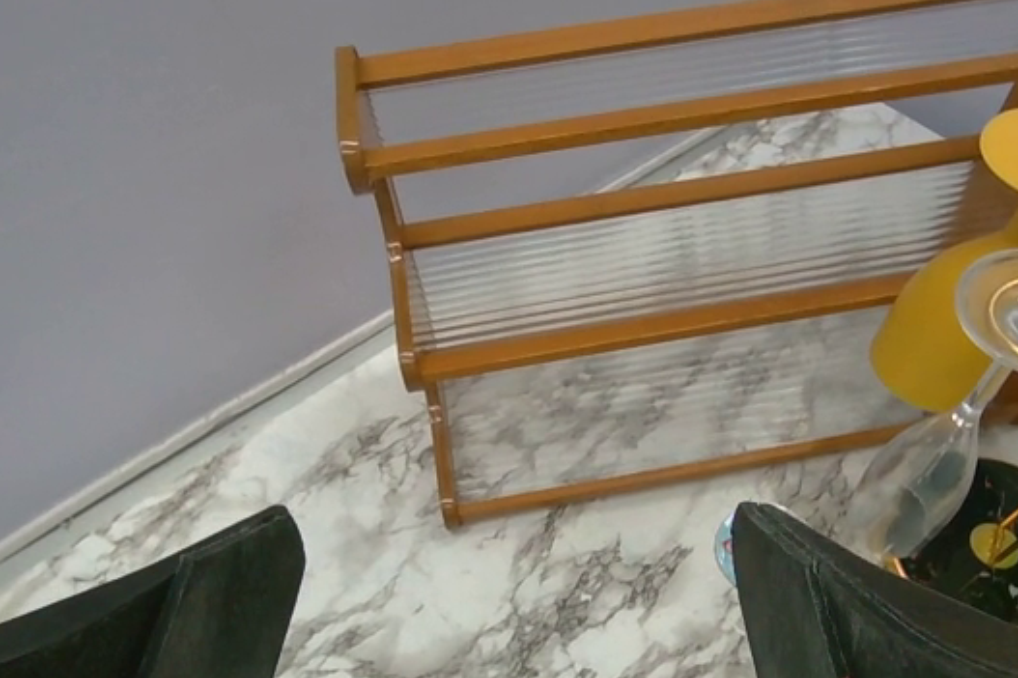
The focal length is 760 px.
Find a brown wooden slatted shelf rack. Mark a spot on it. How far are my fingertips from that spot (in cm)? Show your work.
Where the fingertips would meet: pixel (514, 521), depth ~ 14.9 cm
Brown wooden slatted shelf rack: pixel (611, 302), depth ~ 54.3 cm
Forward = object depth - fingertip depth = 54.3 - 14.9 = 39.4 cm
Right of the fingertips ~ 5.0 cm
Down from the fingertips ~ -10.8 cm
Straight-line distance = sqrt(forward**2 + right**2 + down**2) = sqrt(39.4**2 + 5.0**2 + (-10.8)**2) = 41.2 cm
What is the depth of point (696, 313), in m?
0.515
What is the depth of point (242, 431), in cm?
67.3
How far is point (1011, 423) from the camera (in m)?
0.633
